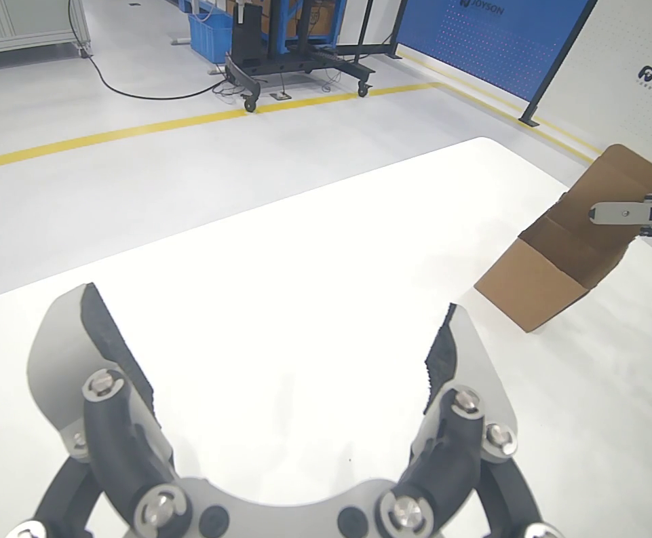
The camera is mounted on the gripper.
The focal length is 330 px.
Of the surface at x=382, y=164 and the surface at x=157, y=266, which is a longer way from the camera? Tell me briefly.
I think the surface at x=382, y=164.

From where the camera sits, does the surface at x=522, y=191 lie nearer than the surface at x=131, y=133?
yep

Depth of the surface at x=406, y=122 minus depth of the surface at x=264, y=136? Tell me briefly.
It's 0.54 meters deeper.

what depth is the surface at x=261, y=501 at
Tell me briefly.
Roughly 0.20 meters.

I want to know how far the surface at x=261, y=501 is from the surface at x=406, y=122. Tell me briefly.
Best guess: 2.54 meters.

need distance the surface at x=264, y=136 to the surface at x=522, y=191
Tell me briefly.
That's roughly 1.53 meters.

